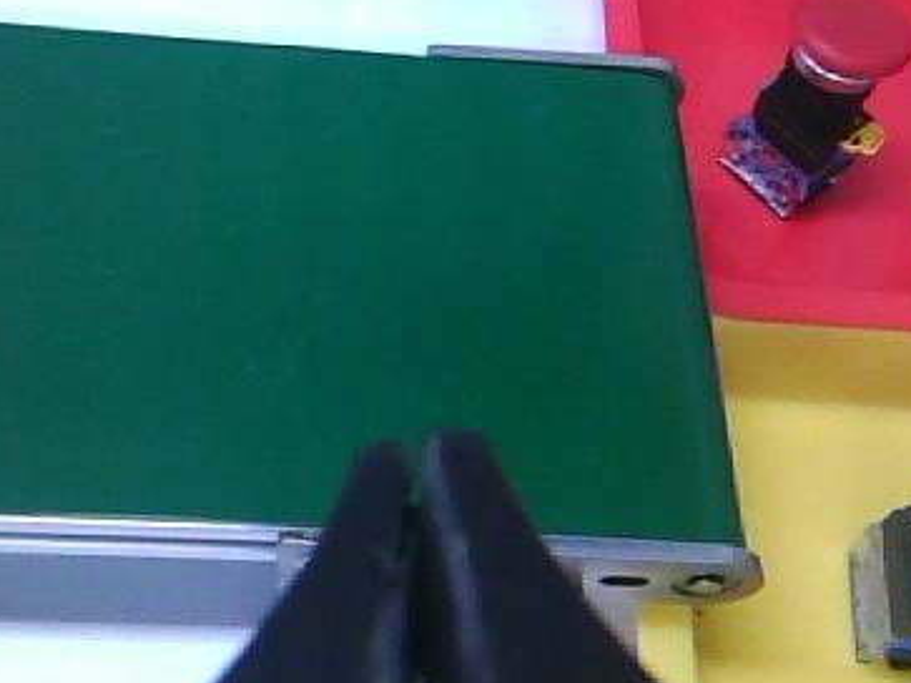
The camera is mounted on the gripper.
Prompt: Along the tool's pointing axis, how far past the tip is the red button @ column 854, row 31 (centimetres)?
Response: 28.0 centimeters

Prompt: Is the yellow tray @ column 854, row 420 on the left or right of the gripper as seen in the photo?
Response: Right

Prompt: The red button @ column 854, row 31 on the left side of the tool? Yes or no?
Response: No

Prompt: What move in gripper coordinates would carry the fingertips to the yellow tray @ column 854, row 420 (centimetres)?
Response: 13.2 centimeters to the right, 13.0 centimeters down and 24.0 centimeters forward

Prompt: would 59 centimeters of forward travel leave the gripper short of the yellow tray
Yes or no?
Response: No

